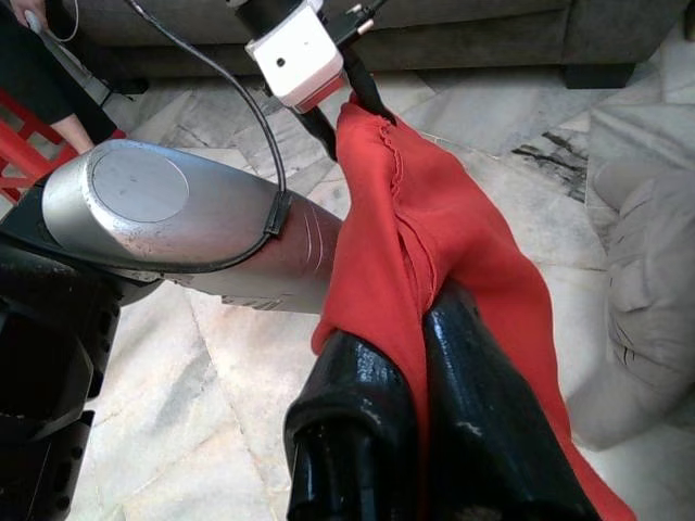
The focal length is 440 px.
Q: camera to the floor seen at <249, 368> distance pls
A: about 92.8 cm
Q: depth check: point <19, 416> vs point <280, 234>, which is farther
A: point <280, 234>
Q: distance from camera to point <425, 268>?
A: about 7.2 cm
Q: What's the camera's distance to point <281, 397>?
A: about 87.3 cm
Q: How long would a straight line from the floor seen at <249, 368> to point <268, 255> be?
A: about 70.6 cm
